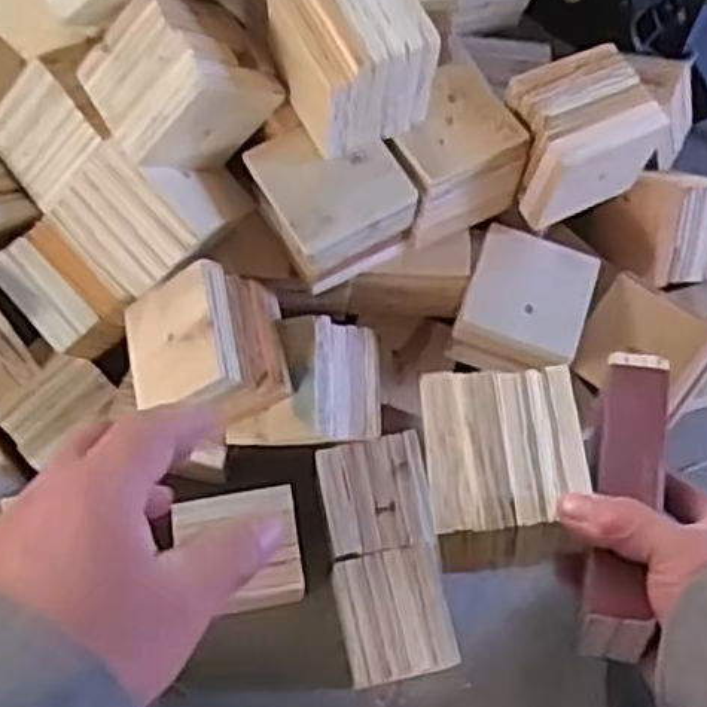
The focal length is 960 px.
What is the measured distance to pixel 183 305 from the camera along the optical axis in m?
0.695

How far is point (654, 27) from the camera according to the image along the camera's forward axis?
92.2cm

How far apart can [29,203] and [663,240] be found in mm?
517

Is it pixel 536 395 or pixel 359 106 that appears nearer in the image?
pixel 536 395

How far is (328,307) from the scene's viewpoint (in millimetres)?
778

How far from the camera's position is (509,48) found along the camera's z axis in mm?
946

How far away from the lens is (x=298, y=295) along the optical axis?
0.757m

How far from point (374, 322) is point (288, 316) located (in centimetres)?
9.7

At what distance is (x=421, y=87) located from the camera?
654 mm

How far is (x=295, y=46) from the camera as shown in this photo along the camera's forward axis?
0.644 metres

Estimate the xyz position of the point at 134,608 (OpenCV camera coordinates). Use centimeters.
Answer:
(-7.4, 8.6, 32.2)

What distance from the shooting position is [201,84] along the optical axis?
63.3cm

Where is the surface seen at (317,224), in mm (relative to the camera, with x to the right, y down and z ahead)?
(-25, -91, 674)

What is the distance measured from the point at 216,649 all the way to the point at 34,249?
34.2 centimetres

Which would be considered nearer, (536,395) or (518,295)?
(536,395)

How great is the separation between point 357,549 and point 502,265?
0.250 meters

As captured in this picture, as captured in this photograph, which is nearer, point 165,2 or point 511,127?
point 165,2

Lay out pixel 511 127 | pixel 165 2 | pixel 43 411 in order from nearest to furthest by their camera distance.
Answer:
pixel 165 2
pixel 511 127
pixel 43 411

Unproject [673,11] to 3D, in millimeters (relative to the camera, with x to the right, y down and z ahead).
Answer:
(308, -330, 928)

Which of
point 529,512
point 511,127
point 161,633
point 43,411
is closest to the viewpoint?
point 161,633

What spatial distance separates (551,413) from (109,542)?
0.252 metres

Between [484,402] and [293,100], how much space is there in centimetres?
30.9

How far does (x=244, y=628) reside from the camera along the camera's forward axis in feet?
2.525
